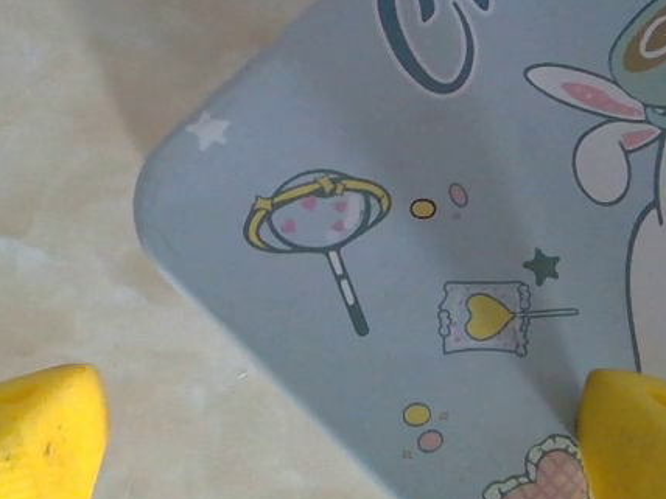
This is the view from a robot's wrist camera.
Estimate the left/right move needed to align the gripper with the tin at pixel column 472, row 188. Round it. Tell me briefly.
From here, 0.02 m to the right.
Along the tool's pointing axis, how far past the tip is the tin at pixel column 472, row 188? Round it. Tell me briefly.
Roughly 0.02 m ahead of the tips.
